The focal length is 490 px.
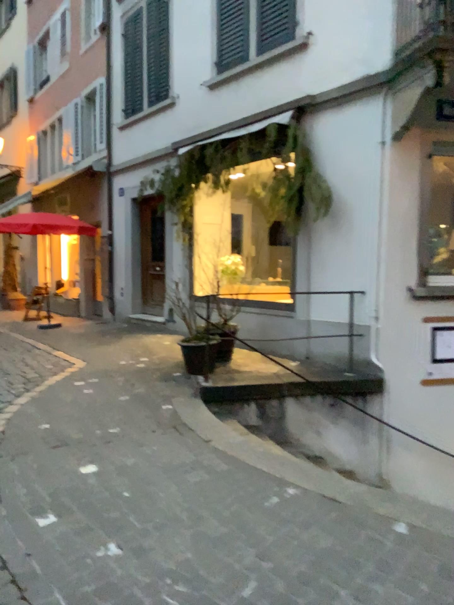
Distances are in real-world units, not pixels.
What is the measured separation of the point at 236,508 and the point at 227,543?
338 mm

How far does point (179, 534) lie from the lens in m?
2.40

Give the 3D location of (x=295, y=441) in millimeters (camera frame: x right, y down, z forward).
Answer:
(594, 1247, 4223)

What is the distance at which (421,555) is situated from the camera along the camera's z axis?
220 centimetres

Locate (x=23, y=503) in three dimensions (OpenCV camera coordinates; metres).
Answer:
(-1.13, 1.16, 2.77)

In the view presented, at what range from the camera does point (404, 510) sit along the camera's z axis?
2.62m

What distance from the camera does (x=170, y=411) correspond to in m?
4.44

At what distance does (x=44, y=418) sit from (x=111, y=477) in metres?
1.45

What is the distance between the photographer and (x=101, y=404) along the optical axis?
4.62 meters

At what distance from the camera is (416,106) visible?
4.48 m

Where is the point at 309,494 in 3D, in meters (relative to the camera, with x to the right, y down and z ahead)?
(0.48, 1.12, 2.81)

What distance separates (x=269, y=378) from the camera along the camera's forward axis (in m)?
4.90

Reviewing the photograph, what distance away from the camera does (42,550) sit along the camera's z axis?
7.56ft

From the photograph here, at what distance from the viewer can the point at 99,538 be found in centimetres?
238

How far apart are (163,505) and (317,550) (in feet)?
2.85
